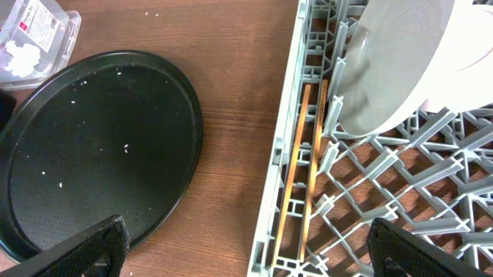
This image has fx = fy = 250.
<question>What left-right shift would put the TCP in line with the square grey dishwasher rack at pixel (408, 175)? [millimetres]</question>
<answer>Roughly 195 millimetres right for the square grey dishwasher rack at pixel (408, 175).</answer>
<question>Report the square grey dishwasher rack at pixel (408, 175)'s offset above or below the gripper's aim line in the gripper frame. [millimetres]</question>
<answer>For the arm to point straight at the square grey dishwasher rack at pixel (408, 175), its up/down shift in gripper coordinates is 93 millimetres down.</answer>
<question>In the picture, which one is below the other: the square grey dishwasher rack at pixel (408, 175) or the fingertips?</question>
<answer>In the picture, the fingertips are below the square grey dishwasher rack at pixel (408, 175).</answer>
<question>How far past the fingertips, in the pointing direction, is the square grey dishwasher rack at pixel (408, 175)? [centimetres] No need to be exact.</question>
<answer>18 centimetres ahead.</answer>
